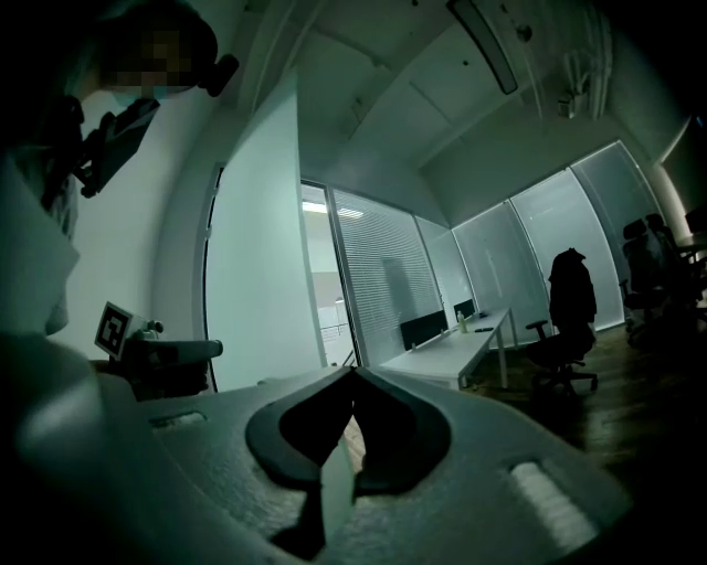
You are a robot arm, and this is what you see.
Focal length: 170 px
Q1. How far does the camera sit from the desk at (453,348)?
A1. 1.070 metres

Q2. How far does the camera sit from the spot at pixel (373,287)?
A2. 1.339 metres

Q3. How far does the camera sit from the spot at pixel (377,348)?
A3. 1.183 metres

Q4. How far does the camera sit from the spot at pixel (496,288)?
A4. 2.172 metres

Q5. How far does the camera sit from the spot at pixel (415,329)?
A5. 1.405 metres

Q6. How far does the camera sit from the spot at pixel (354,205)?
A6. 1.494 metres

